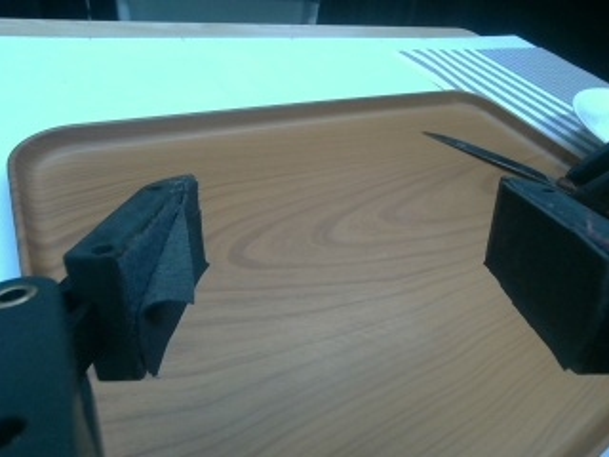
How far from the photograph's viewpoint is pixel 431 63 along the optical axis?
0.47 meters

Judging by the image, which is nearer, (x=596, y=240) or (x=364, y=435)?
(x=596, y=240)

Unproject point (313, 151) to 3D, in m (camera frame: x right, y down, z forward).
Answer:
(0.006, -0.053, 0.286)

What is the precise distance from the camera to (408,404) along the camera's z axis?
160 millimetres

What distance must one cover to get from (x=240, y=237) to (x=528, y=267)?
149 millimetres

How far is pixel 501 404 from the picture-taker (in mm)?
165

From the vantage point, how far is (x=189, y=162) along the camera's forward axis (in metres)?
0.25

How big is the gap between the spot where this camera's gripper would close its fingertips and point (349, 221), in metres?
0.13

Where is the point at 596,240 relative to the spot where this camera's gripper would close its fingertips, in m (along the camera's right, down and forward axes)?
(0.043, 0.007, -0.035)

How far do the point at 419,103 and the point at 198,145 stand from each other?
0.21 meters

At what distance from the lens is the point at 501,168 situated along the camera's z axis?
12.31 inches

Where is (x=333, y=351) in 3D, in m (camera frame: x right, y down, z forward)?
(0.013, 0.052, 0.173)

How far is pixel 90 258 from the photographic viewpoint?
7.2 centimetres

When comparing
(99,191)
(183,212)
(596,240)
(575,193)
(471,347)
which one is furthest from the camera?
(575,193)

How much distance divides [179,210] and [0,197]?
0.569 ft

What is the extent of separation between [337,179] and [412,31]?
0.41 m

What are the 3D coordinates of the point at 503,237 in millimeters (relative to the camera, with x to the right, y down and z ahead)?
(50, 2, 100)

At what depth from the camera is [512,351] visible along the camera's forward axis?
0.612 ft

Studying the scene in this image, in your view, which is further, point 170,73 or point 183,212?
point 170,73

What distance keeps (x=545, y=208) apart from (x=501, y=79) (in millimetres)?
466

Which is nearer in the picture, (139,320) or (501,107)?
(139,320)

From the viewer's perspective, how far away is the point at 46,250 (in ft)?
0.62

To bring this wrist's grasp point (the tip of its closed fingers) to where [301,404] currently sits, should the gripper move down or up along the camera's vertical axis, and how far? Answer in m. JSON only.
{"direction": "down", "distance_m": 0.070}

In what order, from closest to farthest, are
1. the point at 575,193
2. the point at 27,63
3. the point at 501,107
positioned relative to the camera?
the point at 575,193 → the point at 27,63 → the point at 501,107

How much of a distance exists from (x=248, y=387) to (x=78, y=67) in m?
0.29

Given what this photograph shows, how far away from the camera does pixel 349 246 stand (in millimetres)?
221

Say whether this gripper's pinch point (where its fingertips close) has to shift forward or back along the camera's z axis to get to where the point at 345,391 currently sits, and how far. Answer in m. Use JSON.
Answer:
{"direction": "forward", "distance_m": 0.053}
